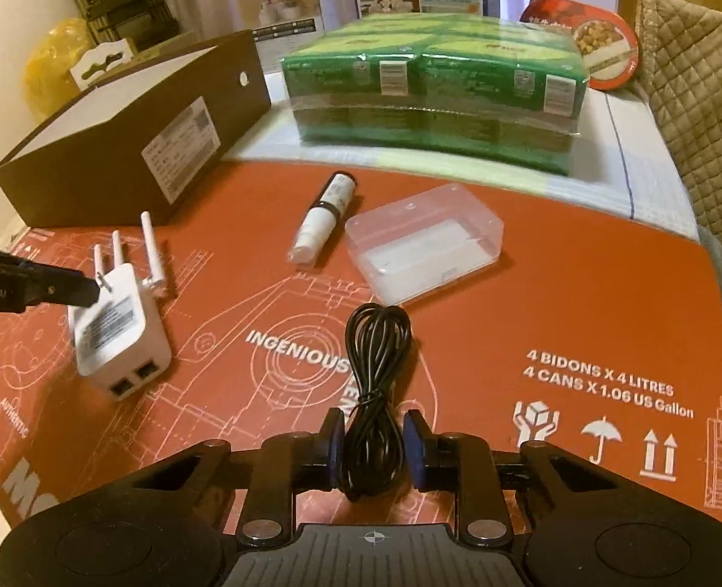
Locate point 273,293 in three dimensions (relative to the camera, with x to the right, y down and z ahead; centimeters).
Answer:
(-5.7, -0.1, 24.6)

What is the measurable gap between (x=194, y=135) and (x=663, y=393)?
43.9 centimetres

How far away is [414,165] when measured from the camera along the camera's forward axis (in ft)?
1.05

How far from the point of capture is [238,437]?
18.2 cm

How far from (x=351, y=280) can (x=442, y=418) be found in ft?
0.35

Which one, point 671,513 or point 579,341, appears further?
point 579,341

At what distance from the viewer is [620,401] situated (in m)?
0.16

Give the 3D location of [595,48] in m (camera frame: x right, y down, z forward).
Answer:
(0.327, -0.363, 0.391)

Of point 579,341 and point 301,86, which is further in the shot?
point 301,86

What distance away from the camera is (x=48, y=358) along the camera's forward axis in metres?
0.24

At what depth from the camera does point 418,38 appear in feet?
0.98

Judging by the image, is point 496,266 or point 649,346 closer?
point 649,346

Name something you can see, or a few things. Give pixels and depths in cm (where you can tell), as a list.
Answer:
- coiled black cable [375, 352]
- clear plastic box [424, 244]
- red printed cardboard sheet [580, 290]: 21.2 cm
- repeater [114, 331]: 19.6 cm
- brown cardboard box [129, 131]: 26.0 cm
- small spray bottle [324, 218]: 26.0 cm

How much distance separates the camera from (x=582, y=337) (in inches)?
7.51

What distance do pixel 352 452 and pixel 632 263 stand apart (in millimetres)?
227

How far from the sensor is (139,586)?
1.40 inches

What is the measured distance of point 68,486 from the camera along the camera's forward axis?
0.546 ft

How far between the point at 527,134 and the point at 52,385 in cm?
42.7
